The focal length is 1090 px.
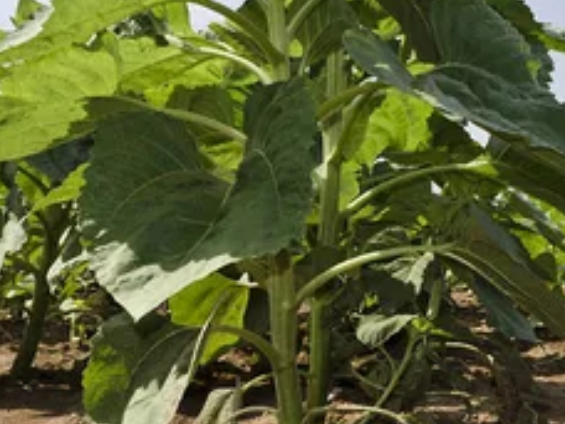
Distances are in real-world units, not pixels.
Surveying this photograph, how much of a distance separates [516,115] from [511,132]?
0.15m

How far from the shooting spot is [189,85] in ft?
9.07

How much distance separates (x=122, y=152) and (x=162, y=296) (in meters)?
0.42

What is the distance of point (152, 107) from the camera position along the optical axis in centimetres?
233

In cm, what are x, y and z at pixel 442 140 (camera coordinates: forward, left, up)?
(299, -44, 20)

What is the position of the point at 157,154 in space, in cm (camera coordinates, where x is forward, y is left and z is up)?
(215, 24, 11)

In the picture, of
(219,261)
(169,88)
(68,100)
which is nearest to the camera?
(219,261)

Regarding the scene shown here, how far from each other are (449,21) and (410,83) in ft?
1.05

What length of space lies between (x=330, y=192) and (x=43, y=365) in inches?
110

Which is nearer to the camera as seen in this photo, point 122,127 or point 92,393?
point 122,127

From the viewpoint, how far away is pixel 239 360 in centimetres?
454

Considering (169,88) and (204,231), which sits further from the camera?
(169,88)

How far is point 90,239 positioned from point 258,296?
1.15 m

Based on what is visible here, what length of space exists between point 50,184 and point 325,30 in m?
2.04

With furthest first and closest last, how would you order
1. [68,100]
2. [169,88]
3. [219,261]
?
[169,88], [68,100], [219,261]

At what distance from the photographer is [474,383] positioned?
3655mm

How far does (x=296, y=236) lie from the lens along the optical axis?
182cm

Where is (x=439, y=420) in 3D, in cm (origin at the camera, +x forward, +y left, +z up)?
(334, -48, -63)

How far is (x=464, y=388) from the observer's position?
131 inches

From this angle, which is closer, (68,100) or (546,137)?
(546,137)

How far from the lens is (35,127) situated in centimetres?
234

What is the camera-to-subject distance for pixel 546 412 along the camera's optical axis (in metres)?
3.57

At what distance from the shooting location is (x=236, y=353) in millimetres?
4641
